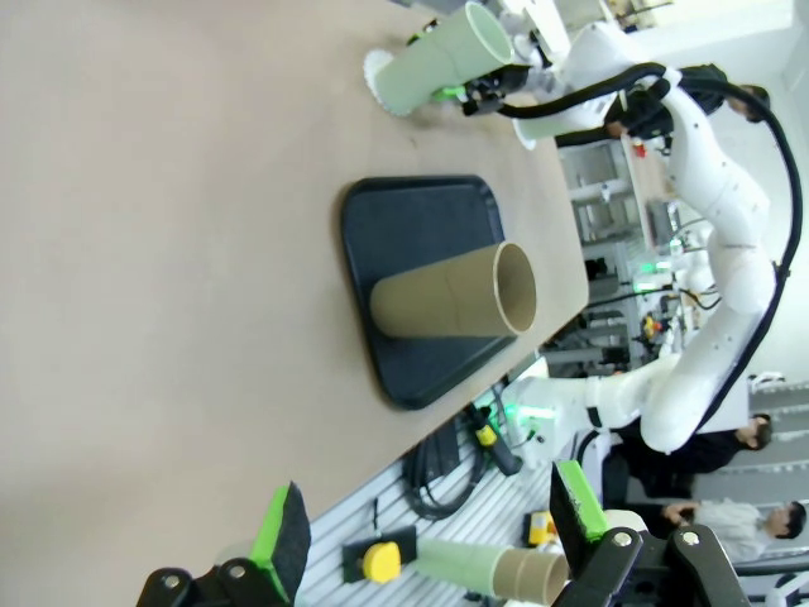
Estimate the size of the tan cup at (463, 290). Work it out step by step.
Actual size ≈ 16.8 cm
Opposite edges: (371, 294), (535, 288)
Size in pixels = sqrt((535 - 371)^2 + (294 - 288)^2) = 164 px
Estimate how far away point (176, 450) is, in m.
0.31
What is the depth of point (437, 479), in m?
0.77
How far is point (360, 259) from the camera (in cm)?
48.6
